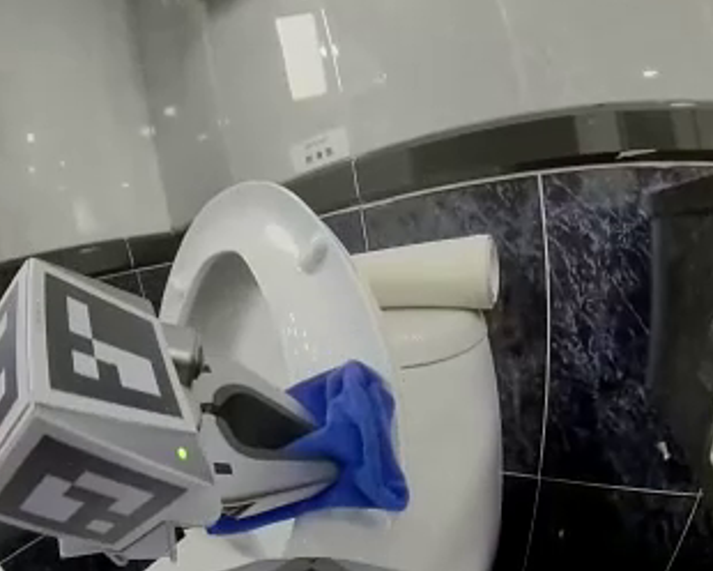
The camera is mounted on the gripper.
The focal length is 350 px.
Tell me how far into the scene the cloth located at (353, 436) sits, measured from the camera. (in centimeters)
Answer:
19.5 centimeters.
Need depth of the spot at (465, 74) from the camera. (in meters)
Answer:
0.409 meters.
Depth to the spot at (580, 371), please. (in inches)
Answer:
15.4 inches.
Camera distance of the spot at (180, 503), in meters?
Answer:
0.092 meters.
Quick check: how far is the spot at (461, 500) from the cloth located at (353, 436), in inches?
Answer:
7.7 inches.
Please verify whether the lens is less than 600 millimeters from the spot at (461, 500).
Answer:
Yes.
